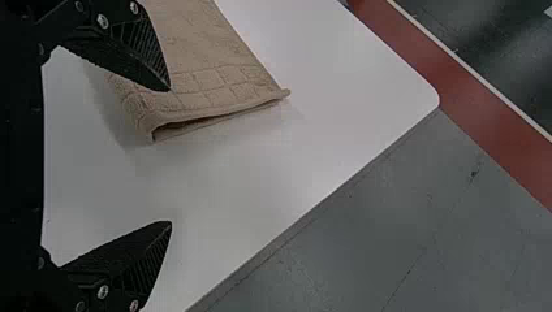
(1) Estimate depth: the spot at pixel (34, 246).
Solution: Roughly 0.094 m from the viewpoint.
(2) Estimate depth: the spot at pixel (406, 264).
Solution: Roughly 1.230 m from the viewpoint.
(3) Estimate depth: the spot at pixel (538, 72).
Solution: Roughly 3.090 m from the viewpoint.
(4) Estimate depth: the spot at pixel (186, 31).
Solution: Roughly 0.350 m from the viewpoint.
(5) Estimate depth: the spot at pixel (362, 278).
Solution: Roughly 1.131 m from the viewpoint.
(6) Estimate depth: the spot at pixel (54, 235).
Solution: Roughly 0.194 m from the viewpoint.
